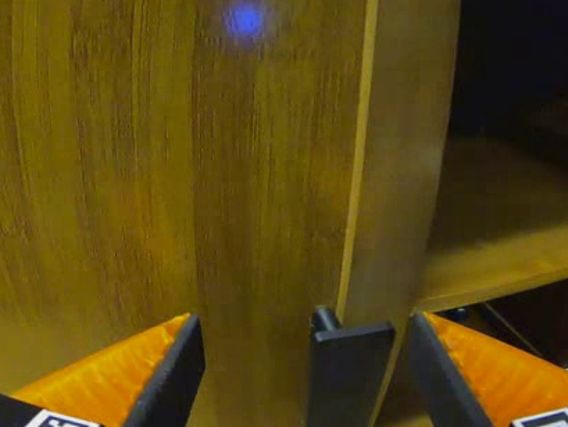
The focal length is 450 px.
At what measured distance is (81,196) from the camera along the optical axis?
13.8cm

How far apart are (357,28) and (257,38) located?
0.105 feet

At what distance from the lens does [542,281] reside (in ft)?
0.737

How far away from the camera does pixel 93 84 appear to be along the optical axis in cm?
11.9

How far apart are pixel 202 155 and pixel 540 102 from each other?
0.393 metres

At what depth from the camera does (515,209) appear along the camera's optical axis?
0.296m

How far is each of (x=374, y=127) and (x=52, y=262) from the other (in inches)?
5.06

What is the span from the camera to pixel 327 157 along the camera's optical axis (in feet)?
0.490

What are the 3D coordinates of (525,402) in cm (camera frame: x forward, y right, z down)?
(9.0, 5.7, 5.7)

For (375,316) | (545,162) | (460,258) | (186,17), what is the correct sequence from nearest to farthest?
(186,17) → (375,316) → (460,258) → (545,162)

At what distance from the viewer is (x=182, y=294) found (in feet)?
0.554

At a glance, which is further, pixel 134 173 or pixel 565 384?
pixel 134 173

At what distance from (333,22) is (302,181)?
0.061m

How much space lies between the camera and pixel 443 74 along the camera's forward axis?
5.43 inches

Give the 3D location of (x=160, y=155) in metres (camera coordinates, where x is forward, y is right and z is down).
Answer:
(0.137, -0.040, -0.020)

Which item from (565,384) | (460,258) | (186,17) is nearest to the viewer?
(565,384)

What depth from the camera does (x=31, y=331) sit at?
16.5 cm

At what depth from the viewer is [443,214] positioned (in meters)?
0.288

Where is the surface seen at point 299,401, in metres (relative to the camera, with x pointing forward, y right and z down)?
(0.228, 0.007, 0.120)

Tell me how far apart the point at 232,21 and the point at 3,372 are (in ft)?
0.689

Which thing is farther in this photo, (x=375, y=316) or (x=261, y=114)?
(x=375, y=316)

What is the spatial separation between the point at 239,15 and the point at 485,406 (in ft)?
0.453

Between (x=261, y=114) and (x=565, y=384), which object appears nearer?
(x=565, y=384)
